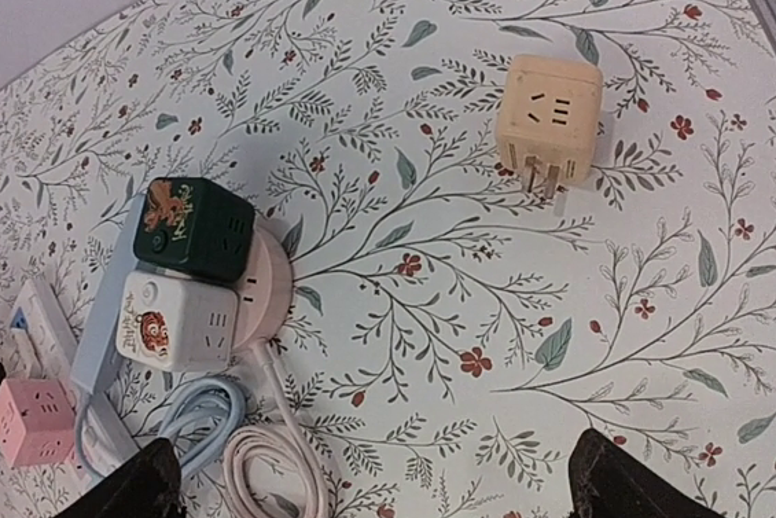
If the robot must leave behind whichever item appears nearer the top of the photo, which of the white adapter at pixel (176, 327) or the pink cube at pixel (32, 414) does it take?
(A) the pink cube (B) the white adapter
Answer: (A)
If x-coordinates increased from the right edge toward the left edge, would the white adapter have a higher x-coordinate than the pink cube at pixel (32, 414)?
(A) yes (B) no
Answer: (B)
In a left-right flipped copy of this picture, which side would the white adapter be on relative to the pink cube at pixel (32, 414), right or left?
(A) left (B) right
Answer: (A)
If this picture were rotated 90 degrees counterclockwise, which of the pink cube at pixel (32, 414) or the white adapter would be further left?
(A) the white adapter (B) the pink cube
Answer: (A)
